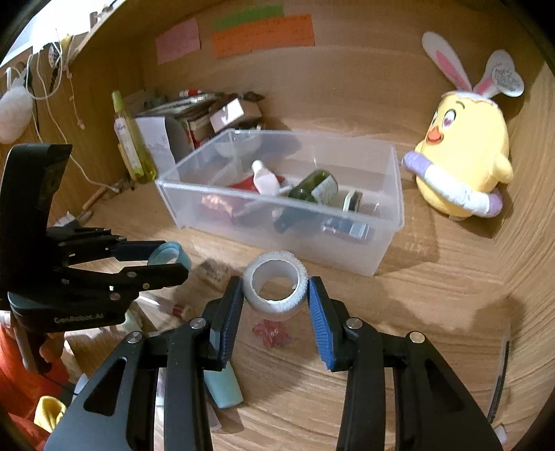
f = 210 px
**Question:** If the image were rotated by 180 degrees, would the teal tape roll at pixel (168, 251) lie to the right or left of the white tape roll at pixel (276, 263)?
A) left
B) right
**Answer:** B)

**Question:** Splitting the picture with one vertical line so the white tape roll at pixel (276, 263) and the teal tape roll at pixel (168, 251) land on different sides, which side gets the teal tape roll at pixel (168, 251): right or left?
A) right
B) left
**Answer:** B)

